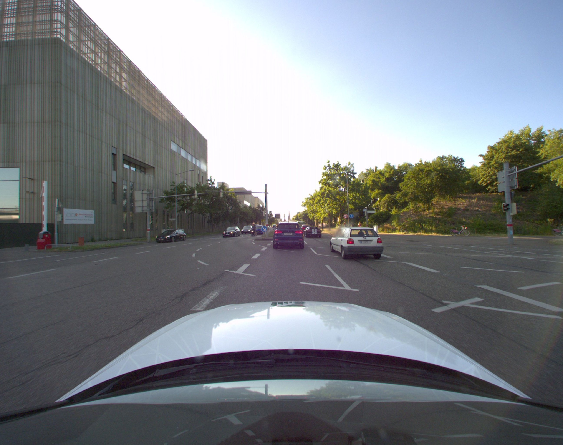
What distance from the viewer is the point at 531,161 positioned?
1162 inches

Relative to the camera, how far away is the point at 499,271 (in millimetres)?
6321

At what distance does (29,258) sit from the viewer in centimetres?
1338

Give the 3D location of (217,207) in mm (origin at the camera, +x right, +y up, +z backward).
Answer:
(-15475, 3085, -47967)

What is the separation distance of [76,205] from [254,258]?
86.3 feet

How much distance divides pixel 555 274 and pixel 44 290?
45.2ft

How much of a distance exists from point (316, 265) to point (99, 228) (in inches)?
1213

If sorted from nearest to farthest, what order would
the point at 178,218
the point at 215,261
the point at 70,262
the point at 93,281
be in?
1. the point at 93,281
2. the point at 215,261
3. the point at 70,262
4. the point at 178,218

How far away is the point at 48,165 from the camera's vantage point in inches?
861

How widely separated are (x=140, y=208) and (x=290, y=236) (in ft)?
71.9

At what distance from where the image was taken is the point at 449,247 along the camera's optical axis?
1370 cm

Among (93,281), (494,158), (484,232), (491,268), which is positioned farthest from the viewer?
(494,158)

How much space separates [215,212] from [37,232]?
28.6 meters

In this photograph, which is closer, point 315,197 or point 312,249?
point 312,249

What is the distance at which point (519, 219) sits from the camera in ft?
86.4

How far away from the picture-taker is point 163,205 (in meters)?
39.8

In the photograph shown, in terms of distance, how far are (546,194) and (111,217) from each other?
55145mm

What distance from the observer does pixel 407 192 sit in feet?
107

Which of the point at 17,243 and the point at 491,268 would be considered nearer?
the point at 491,268

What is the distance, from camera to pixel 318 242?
18906 mm

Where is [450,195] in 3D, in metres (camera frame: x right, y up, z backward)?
(26.96, 4.21, -34.34)

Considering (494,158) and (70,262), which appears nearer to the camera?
(70,262)

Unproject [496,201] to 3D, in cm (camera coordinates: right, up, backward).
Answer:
(3042, 275, -3040)
